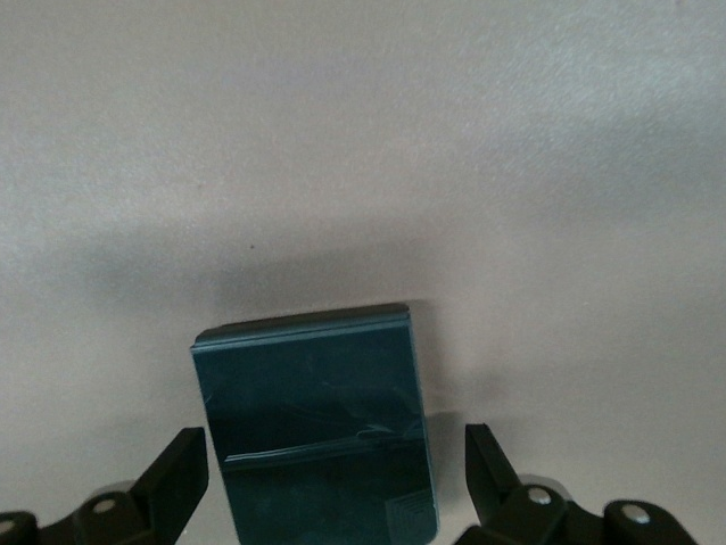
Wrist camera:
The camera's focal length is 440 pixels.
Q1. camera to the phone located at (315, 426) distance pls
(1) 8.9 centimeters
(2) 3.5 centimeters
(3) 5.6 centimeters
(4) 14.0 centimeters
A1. (4) 14.0 centimeters

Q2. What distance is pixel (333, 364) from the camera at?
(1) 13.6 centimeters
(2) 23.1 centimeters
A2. (1) 13.6 centimeters

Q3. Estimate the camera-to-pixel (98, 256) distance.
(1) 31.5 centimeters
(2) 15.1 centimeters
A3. (2) 15.1 centimeters

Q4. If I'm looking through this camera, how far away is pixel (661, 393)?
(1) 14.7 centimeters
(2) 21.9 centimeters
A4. (1) 14.7 centimeters

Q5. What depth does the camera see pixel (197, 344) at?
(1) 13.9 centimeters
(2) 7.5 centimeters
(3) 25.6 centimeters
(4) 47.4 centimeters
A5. (1) 13.9 centimeters

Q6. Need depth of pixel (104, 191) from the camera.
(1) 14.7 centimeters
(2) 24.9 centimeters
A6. (1) 14.7 centimeters

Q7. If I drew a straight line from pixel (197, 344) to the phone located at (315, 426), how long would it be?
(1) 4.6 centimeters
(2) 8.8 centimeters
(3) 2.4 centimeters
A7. (1) 4.6 centimeters

